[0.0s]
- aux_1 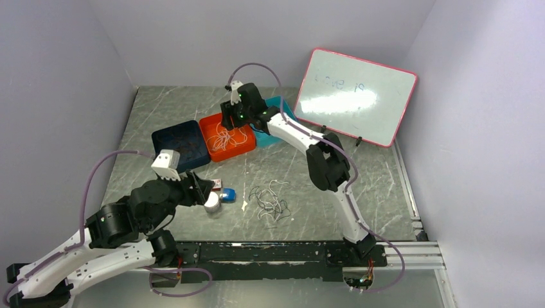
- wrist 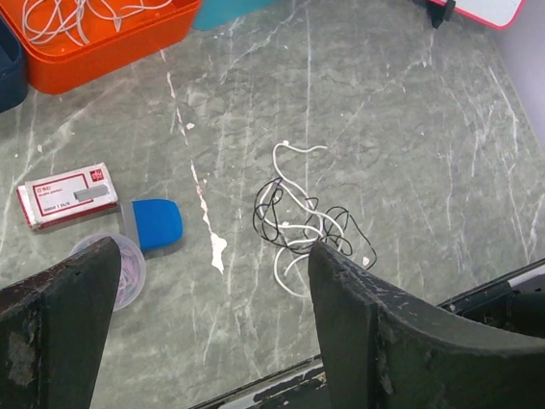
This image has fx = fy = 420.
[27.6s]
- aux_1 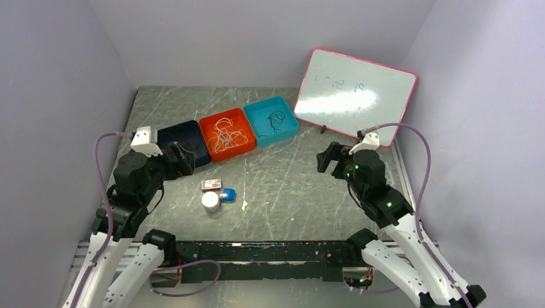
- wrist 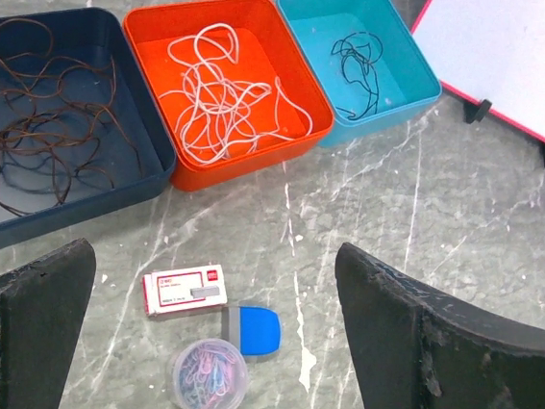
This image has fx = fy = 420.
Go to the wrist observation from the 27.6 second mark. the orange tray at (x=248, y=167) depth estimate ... 43.8 centimeters
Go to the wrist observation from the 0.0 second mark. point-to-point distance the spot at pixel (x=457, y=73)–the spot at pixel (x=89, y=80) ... 55.1 centimeters
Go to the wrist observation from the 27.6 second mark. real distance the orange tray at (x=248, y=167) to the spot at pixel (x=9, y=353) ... 36.0 centimeters
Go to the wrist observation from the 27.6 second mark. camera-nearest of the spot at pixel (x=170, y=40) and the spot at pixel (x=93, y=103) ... The spot at pixel (x=93, y=103)
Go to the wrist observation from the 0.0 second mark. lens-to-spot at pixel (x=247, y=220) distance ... 42.2 centimeters
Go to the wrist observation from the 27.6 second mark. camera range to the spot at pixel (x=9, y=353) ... 8.6 centimeters
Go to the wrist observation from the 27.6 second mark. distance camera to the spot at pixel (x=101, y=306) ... 35.1 centimeters
